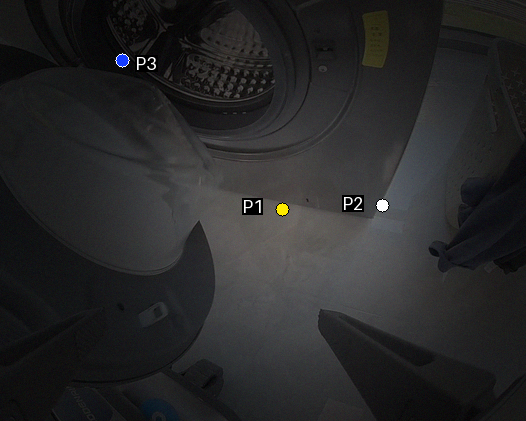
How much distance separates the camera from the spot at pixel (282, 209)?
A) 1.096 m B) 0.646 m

B

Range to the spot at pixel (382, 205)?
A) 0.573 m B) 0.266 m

A

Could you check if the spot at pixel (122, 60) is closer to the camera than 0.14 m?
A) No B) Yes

A

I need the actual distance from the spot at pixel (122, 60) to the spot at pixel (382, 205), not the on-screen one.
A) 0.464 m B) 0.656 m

B

